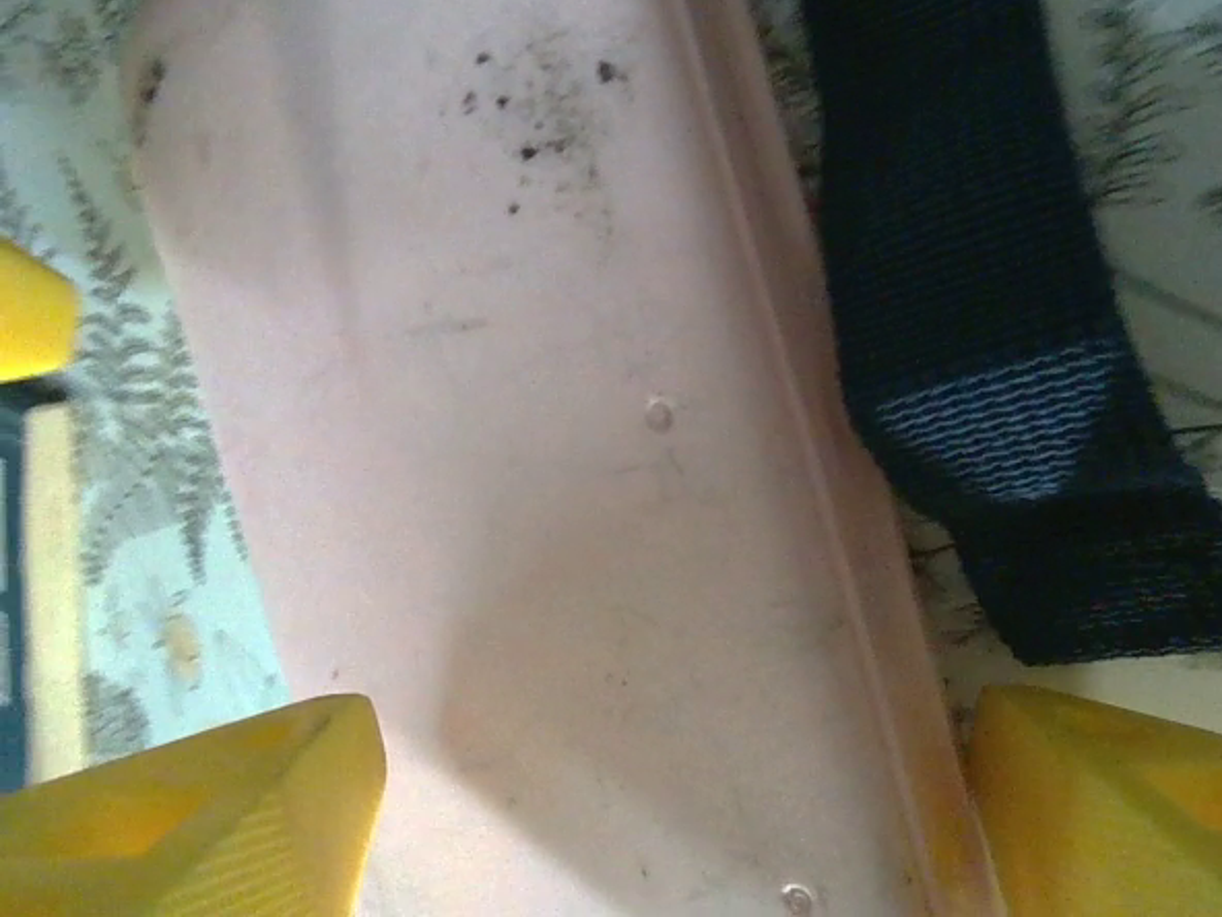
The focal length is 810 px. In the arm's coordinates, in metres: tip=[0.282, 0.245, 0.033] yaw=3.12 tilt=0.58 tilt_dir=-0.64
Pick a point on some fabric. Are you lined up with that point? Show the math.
Fabric: at (998, 395)
Spot straight below the gripper: (676, 728)
Gap right in the image ≈ 0.033 m
Gap up in the image ≈ 0.040 m
Image right, in the arm's axes = (cos(yaw), sin(yaw)) = (cos(3.12), sin(3.12)) = (-1.000, 0.022)
Image up, in the arm's axes = (-sin(yaw), cos(yaw)) = (-0.022, -1.000)
Move = gap right × image right + gap up × image up = 0.033 × (-1.000, 0.022) + 0.040 × (-0.022, -1.000) = (-0.034, -0.039) m
New position = tip + move = (0.282, 0.245) + (-0.034, -0.039) = (0.248, 0.206) m
Distance to move = √((-0.034)² + (-0.039)²) = 0.052 m
Lined up (within 0.02 m)? 0.052 ≥ 0.02, so no
